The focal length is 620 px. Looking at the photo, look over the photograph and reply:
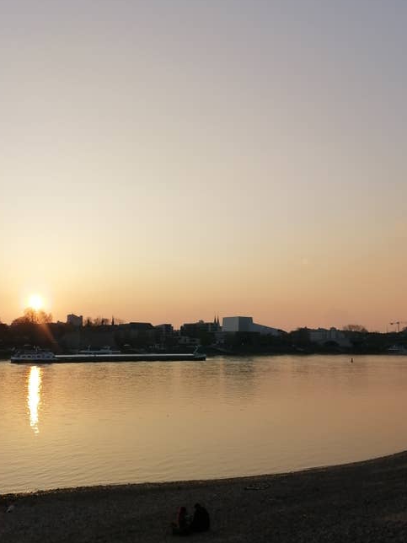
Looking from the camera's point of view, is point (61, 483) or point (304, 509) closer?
point (304, 509)

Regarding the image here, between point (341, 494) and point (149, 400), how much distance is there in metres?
38.5

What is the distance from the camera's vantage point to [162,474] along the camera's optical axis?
27.1 m

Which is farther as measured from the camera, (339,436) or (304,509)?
(339,436)

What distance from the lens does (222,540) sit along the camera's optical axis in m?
16.1

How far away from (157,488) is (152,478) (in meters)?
3.13

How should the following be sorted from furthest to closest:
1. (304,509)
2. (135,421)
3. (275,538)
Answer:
(135,421), (304,509), (275,538)

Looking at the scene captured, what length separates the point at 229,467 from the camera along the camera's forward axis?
2866 cm

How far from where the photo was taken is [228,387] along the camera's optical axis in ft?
242

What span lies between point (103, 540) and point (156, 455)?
14.7 metres

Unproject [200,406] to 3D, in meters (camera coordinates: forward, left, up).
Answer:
(53.21, 0.31, -11.78)

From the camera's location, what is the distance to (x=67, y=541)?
1658cm

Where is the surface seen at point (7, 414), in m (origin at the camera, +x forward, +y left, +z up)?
(47.24, 15.37, -11.23)

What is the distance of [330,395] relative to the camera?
6689 cm

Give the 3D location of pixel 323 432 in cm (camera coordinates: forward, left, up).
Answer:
(4027, -781, -1047)

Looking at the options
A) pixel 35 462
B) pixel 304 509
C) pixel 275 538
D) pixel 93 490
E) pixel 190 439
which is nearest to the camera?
pixel 275 538

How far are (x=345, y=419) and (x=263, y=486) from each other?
84.5ft

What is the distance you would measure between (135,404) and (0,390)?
2137cm

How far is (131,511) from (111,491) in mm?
3475

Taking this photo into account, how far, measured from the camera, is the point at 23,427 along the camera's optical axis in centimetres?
4052

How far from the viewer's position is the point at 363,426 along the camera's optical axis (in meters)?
43.5

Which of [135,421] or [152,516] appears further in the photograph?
[135,421]

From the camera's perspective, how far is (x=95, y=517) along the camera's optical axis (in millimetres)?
18929
